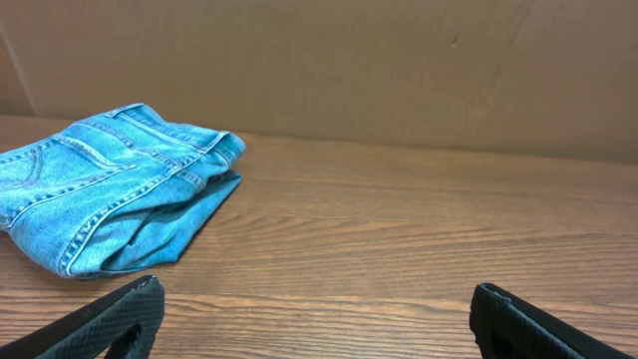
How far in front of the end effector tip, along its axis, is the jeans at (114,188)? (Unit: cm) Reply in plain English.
Along where the gripper points, the separation between its tips and the jeans at (114,188) is 20.3 cm.
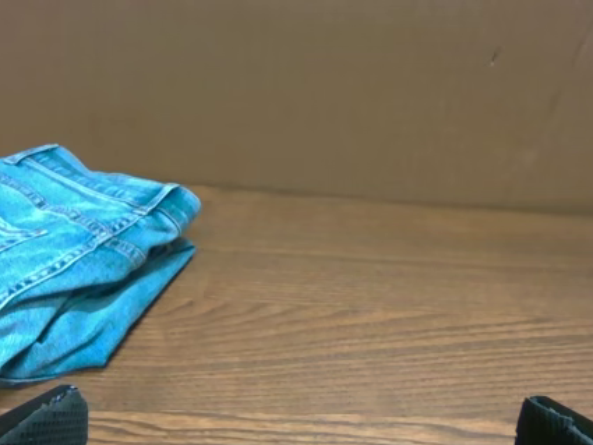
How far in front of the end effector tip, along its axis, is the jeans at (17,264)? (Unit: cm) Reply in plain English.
Along where the gripper points, the separation between its tips and the jeans at (17,264) is 20.3 cm.
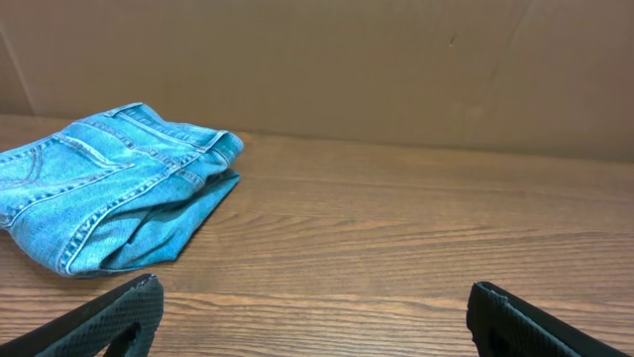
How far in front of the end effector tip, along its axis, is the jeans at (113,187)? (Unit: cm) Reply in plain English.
Along where the gripper points, the separation between its tips and the jeans at (113,187) is 20.3 cm.
